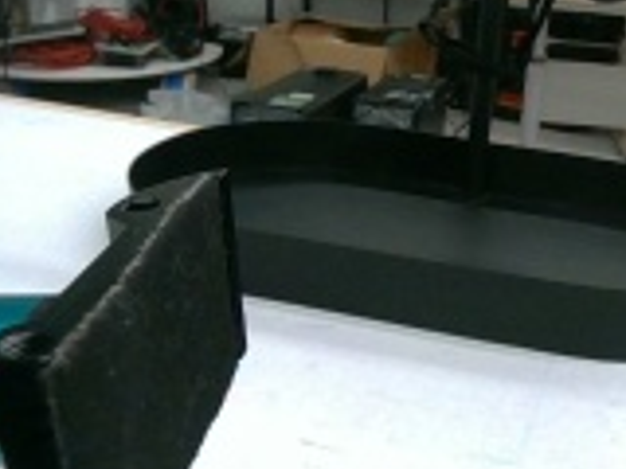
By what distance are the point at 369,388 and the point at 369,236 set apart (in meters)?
0.130

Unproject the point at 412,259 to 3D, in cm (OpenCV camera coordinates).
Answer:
(3.9, 1.0, 32.6)

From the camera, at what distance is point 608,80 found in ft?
6.032

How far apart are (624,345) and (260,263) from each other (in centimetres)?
14.8

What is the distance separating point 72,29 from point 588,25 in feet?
5.502

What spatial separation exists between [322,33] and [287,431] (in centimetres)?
270.3

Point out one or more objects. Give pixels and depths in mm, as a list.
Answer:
- tray (463, 236): 420 mm

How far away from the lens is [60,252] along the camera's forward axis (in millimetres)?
400

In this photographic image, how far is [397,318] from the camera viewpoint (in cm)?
34.1

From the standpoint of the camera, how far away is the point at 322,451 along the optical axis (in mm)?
270

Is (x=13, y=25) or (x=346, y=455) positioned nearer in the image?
(x=346, y=455)

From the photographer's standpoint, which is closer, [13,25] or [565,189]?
[565,189]

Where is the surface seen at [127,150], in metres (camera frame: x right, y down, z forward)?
(-0.107, -0.051, 0.530)

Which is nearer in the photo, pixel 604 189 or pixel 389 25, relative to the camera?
pixel 604 189

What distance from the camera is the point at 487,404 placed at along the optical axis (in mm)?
290

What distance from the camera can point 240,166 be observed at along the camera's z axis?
477 millimetres

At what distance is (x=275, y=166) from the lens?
480 millimetres

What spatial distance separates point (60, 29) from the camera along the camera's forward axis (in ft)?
9.620
